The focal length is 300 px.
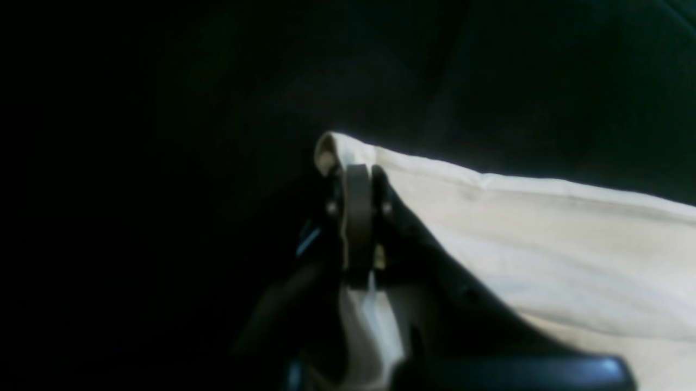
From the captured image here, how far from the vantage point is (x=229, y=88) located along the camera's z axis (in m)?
0.12

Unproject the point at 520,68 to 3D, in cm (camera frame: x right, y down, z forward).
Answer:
(8.9, -7.0, 15.8)

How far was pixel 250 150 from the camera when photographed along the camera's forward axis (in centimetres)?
12.1

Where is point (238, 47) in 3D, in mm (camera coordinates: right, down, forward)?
(-49, -64, 125)

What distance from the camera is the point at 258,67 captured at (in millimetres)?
126

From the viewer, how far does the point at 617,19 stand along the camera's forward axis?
0.18 metres

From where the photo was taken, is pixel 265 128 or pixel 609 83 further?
pixel 609 83

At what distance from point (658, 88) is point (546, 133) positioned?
0.309 feet

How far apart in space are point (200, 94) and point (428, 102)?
0.10 metres

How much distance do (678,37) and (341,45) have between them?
0.744 ft

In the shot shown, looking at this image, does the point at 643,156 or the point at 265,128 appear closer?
the point at 265,128

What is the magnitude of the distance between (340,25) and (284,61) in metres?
0.03

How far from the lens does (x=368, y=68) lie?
0.452ft

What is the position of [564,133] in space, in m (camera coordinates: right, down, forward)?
(0.115, -0.035, 0.160)

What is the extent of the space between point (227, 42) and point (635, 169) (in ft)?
0.74

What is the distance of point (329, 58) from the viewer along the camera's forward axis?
13.4cm

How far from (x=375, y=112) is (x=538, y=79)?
0.10 metres

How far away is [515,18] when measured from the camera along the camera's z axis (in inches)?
6.32

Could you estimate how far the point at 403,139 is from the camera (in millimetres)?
139

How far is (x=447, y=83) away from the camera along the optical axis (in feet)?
0.48

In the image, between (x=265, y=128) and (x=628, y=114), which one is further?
(x=628, y=114)
